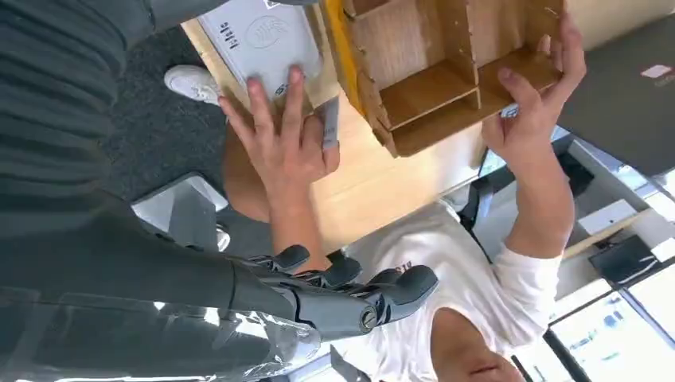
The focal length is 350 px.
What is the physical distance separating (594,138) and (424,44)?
28.4 centimetres

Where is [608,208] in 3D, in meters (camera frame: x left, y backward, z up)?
(-2.064, -2.600, -0.112)

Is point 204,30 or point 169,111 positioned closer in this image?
point 204,30

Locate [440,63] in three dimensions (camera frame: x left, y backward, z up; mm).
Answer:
(-106, -355, 135)

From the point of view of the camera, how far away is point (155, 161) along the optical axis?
4.346 ft

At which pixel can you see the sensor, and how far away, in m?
[259,37], 0.297 m

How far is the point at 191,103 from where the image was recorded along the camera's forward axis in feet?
3.934

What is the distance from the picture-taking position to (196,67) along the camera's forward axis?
3.716 feet

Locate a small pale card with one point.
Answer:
[329,122]

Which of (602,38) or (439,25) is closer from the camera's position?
(439,25)

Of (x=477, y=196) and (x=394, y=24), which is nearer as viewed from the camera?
(x=394, y=24)

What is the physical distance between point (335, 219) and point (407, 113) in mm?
370

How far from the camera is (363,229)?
75.4cm

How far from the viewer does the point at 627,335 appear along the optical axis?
418.2 centimetres

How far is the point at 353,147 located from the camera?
0.523m

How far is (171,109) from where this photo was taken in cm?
118.6

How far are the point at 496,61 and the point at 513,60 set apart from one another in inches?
0.70

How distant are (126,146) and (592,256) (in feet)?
10.958

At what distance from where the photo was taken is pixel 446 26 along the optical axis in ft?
1.047
